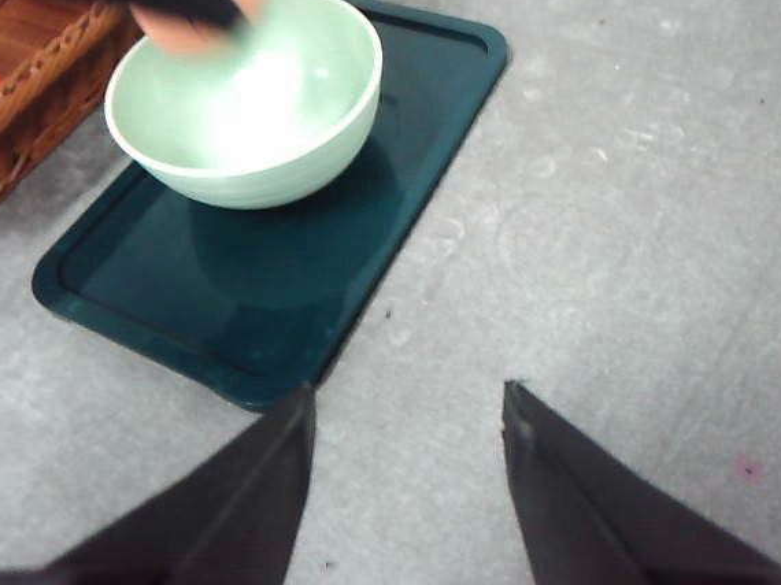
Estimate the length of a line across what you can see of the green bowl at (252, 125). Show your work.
Physical size ≈ 12.1 cm
Opposite edges: (128, 154), (381, 56)
Size in pixels = sqrt((381 - 128)^2 + (154 - 56)^2) = 271 px
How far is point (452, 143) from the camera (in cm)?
33.7
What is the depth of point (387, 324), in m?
0.287
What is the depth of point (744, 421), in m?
0.249
